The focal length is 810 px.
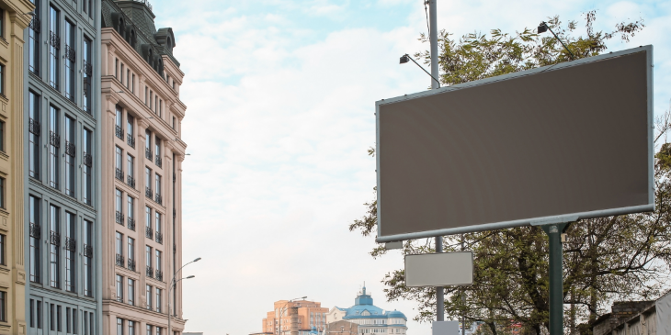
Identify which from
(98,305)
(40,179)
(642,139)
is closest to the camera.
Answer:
(642,139)

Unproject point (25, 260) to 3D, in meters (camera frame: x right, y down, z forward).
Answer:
(-17.92, 5.36, 46.50)

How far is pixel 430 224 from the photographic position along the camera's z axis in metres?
12.6

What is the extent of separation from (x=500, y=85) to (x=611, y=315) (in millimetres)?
16587

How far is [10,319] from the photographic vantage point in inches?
1713

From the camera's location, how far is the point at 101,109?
63.7m

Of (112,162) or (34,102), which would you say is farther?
(112,162)

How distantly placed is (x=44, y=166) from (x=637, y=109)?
45.7m

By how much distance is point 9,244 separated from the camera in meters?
43.9

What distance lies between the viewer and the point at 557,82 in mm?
11891

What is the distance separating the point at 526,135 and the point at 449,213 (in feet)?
5.47

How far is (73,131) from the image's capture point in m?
56.6

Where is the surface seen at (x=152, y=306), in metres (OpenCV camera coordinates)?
(-16.53, 12.51, 72.56)

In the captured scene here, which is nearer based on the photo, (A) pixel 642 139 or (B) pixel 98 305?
(A) pixel 642 139

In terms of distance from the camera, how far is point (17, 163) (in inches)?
1793

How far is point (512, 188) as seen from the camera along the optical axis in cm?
1198

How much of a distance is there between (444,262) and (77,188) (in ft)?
159

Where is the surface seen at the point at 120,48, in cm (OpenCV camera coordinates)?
(-1795, -999, 6731)

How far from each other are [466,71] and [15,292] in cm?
2948

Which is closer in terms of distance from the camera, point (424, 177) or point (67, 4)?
point (424, 177)

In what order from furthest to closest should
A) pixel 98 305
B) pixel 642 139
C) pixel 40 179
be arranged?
pixel 98 305 > pixel 40 179 > pixel 642 139

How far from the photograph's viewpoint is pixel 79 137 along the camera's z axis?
56.9 m

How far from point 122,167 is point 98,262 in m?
10.5
